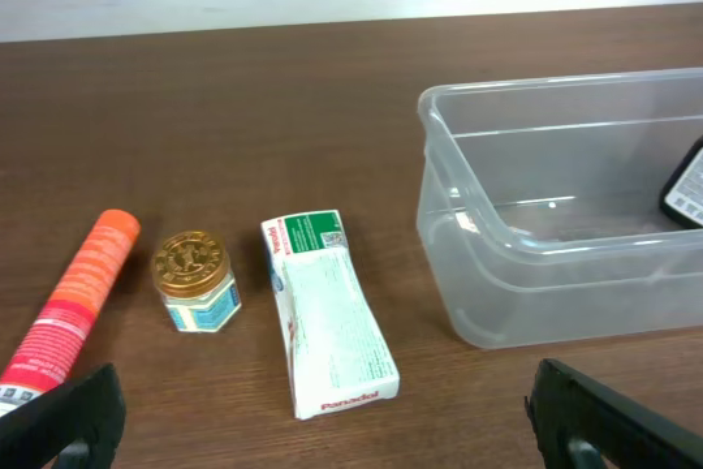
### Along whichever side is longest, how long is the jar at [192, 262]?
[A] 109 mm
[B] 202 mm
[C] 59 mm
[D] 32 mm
[C] 59 mm

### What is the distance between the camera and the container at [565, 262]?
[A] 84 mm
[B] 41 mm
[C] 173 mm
[C] 173 mm

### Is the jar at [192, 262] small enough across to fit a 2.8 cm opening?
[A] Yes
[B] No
[B] No

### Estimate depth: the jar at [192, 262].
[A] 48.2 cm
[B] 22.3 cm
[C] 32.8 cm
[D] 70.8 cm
[B] 22.3 cm

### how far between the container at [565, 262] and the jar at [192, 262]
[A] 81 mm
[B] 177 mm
[B] 177 mm

